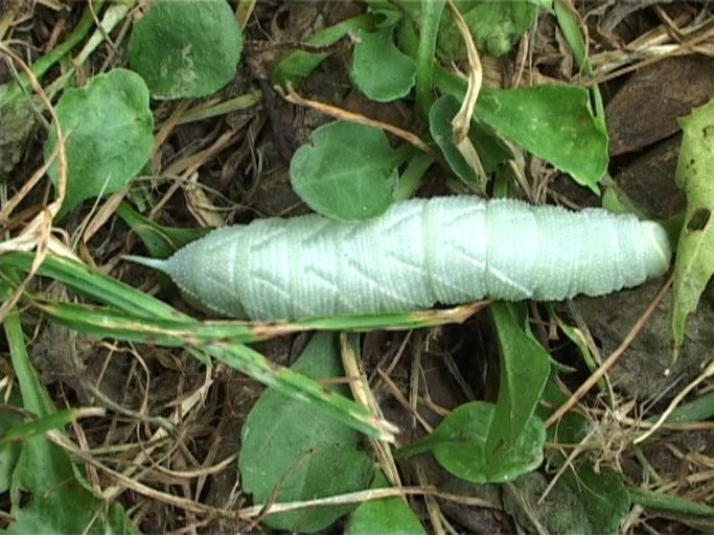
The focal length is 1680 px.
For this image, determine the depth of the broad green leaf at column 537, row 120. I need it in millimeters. Looking through the camera, the broad green leaf at column 537, row 120 is about 229mm away.
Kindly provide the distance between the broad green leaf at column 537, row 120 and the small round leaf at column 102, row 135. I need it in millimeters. The Euclidean distance from the broad green leaf at column 537, row 120 to the small round leaf at column 102, row 135 measures 60mm.
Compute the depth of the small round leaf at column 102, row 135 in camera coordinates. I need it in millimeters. The depth of the small round leaf at column 102, row 135 is 231mm.
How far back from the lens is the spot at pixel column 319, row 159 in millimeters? The camera sees the spot at pixel column 319, row 159 at a depth of 230mm.
